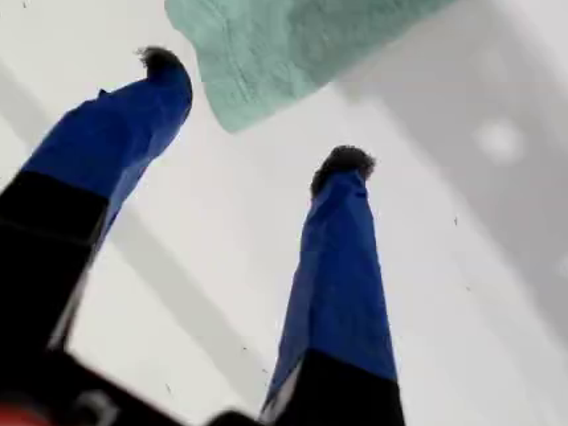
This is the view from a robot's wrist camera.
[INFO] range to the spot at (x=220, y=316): 31.4 centimetres.
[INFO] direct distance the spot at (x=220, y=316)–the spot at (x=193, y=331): 2.5 centimetres.
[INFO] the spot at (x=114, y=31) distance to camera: 26.3 centimetres.
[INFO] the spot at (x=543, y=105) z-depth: 18.3 centimetres.
